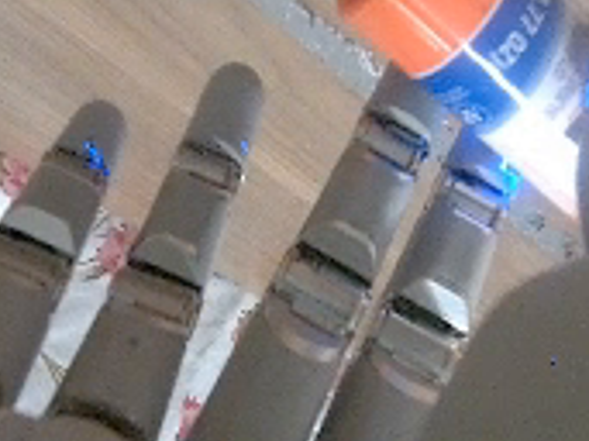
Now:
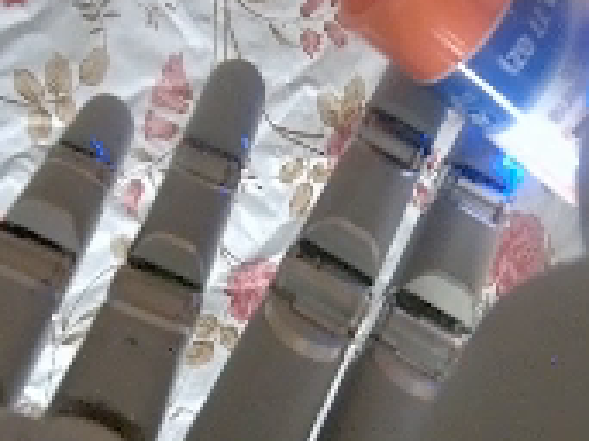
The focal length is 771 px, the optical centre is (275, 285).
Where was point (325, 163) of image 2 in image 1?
out of view
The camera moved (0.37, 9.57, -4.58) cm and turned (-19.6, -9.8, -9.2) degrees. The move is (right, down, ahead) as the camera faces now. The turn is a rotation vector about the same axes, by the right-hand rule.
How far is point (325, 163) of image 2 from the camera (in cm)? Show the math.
In image 1: out of view, so can't triangulate
Depth ≈ 57.9 cm
